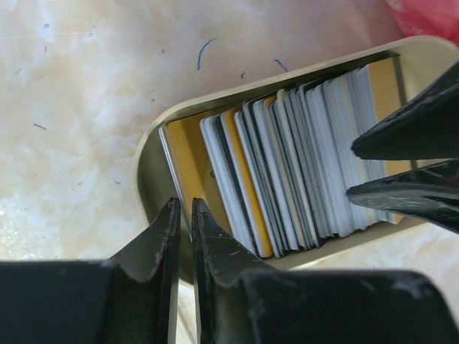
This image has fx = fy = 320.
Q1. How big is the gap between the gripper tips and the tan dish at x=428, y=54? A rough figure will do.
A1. ~151 mm

